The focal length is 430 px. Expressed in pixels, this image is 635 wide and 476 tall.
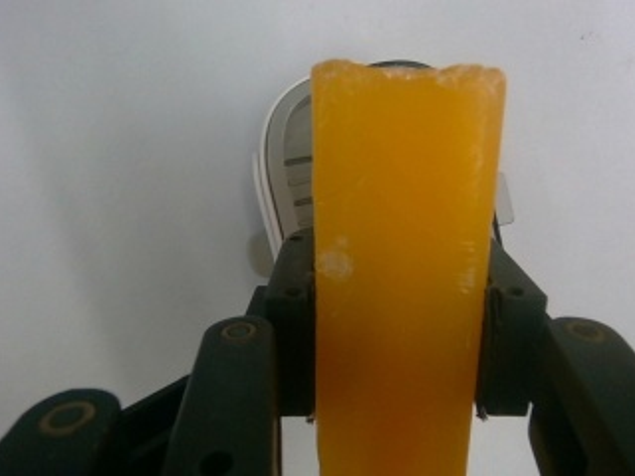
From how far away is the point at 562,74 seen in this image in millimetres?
220

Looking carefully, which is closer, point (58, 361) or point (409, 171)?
point (409, 171)

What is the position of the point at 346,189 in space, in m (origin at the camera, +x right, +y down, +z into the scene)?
(0.005, -0.008, 0.071)

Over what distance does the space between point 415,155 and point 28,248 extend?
0.668ft

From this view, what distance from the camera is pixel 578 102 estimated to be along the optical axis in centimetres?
22.2

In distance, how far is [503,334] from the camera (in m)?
0.07

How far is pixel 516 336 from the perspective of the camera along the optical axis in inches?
2.92

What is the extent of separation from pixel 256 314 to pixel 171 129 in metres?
0.15

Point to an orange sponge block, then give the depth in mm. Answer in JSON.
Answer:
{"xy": [403, 258], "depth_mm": 72}

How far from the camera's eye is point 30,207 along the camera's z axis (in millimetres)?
206

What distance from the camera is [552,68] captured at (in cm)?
22.0

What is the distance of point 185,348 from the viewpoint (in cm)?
21.4

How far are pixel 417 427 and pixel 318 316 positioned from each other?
0.03 metres

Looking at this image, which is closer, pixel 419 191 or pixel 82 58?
pixel 419 191

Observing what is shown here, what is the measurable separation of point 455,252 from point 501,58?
0.623ft

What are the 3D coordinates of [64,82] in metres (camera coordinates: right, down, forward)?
(-0.115, -0.071, 0.204)

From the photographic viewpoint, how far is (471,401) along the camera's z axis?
0.258ft
